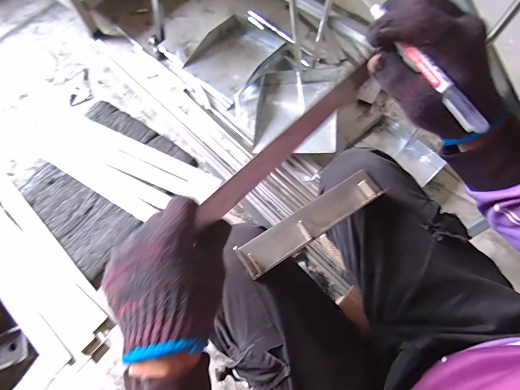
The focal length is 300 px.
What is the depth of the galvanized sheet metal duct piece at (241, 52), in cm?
111.9
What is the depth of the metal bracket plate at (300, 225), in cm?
37.7
